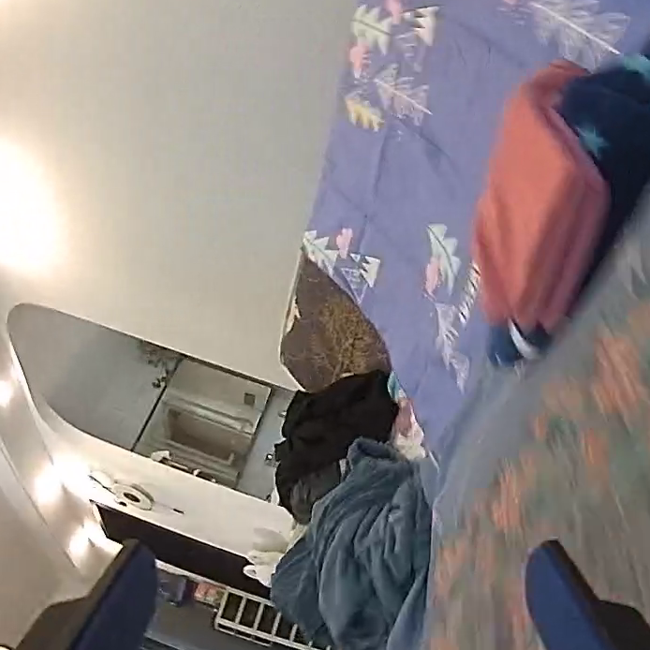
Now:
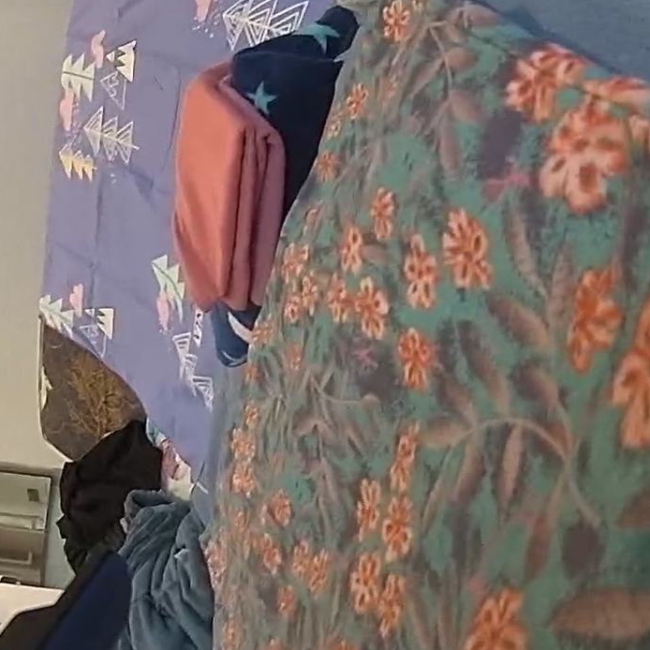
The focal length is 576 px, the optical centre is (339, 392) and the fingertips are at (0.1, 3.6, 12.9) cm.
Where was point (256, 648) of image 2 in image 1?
out of view
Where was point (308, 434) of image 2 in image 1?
[595, 534]
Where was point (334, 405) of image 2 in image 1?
[631, 535]
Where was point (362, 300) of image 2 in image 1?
out of view
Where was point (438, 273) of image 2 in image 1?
out of view
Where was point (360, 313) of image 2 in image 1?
out of view
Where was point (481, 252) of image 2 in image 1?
out of view
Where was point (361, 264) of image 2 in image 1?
out of view
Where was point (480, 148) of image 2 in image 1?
out of view
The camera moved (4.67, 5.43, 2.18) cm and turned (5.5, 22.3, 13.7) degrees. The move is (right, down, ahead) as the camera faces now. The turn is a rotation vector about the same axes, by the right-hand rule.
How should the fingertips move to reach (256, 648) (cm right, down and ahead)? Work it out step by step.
In image 1: out of view, so can't triangulate
Depth ≈ 26.8 cm
Right of the camera ≈ -4.2 cm
Down from the camera ≈ 12.9 cm
From the fingertips = (right, down, depth) − fingertips = (-4.2, 12.9, 26.8) − (0.1, 3.6, 12.9) = (-4.3, 9.3, 13.9) cm
Between the fingers? no
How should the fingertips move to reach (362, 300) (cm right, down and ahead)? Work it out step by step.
In image 1: out of view, so can't triangulate
Depth ≈ 18.2 cm
Right of the camera = (x − centre x) × depth / focal length = (362 − 339) × 18.2 / 576 = 0.7 cm
Down from the camera = (y − centre y) × depth / focal length = (300 − 392) × 18.2 / 576 = -2.9 cm
From the fingertips = (right, down, depth) − fingertips = (0.7, -2.9, 18.2) − (0.1, 3.6, 12.9) = (0.6, -6.5, 5.3) cm
Between the fingers? no
